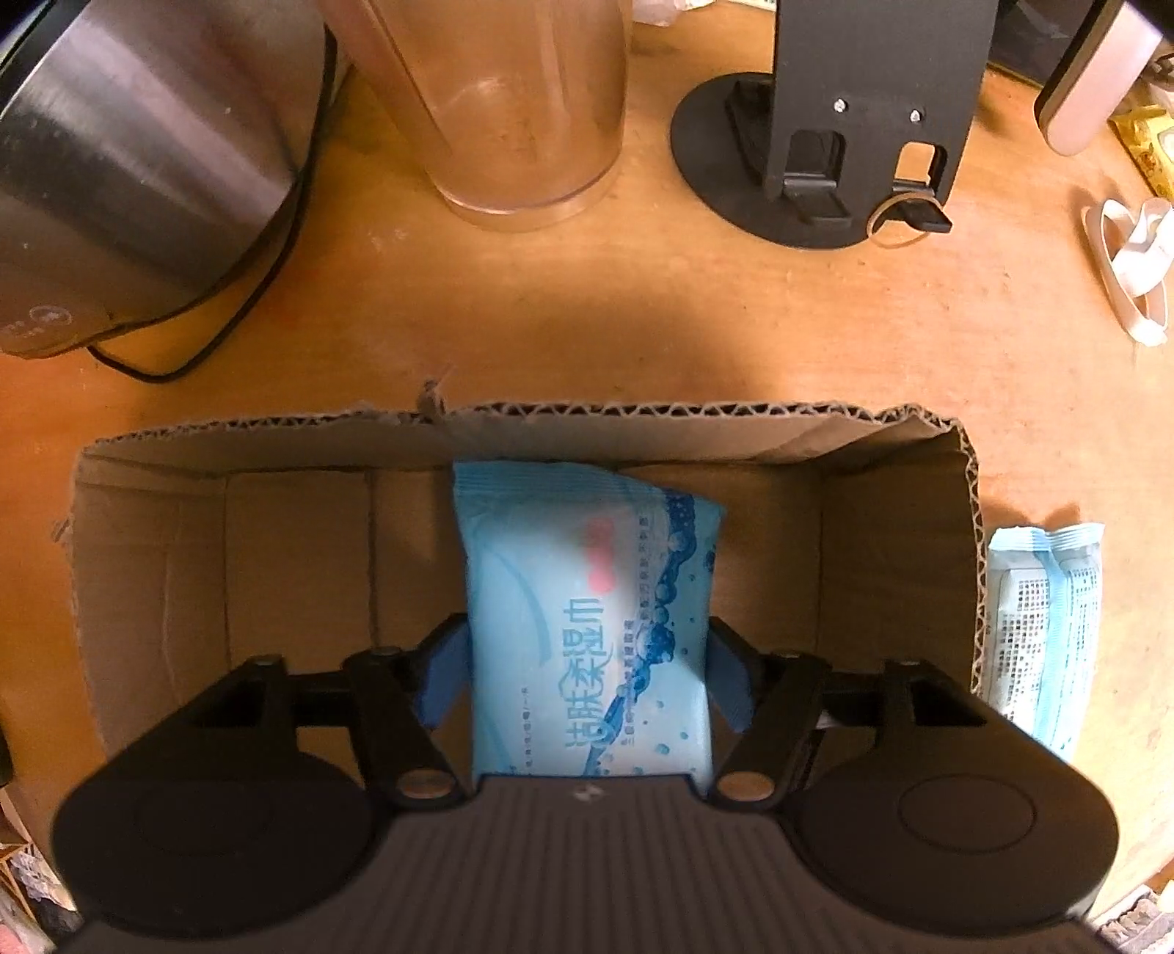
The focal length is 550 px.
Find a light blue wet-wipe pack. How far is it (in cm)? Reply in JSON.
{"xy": [587, 601], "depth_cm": 12.8}
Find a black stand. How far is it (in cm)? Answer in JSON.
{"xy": [837, 124], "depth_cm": 10.7}
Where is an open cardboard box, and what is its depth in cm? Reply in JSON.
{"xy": [147, 557], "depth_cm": 13.0}
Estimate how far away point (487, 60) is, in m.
0.09
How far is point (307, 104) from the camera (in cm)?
12.6
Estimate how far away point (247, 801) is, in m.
0.05
